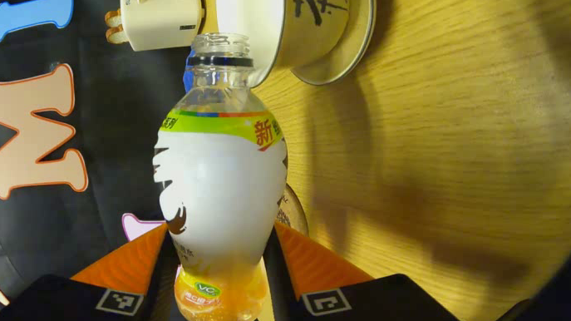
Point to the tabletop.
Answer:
(464, 128)

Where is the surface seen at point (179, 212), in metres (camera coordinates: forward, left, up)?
(0.096, 0.040, -0.024)

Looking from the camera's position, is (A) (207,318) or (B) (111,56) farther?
(B) (111,56)

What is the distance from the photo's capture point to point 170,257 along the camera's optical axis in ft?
0.350

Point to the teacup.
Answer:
(274, 7)

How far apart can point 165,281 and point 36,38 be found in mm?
829

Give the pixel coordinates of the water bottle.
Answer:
(220, 185)

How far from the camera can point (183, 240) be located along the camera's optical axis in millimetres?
102

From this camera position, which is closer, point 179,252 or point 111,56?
point 179,252

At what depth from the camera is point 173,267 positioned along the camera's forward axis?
107 mm

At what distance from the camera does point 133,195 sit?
59.3cm

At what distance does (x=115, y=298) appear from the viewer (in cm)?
6.2

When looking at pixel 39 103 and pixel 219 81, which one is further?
pixel 39 103

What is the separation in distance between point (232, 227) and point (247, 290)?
55 millimetres

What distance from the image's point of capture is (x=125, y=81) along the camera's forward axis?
1.882 ft

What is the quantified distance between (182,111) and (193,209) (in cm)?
4.3

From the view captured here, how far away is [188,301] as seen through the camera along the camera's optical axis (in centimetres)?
12.2

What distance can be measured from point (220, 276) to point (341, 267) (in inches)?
2.09

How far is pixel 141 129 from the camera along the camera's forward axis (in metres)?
0.601

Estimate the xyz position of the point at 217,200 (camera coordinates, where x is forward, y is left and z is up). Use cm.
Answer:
(9.3, 2.4, -1.7)
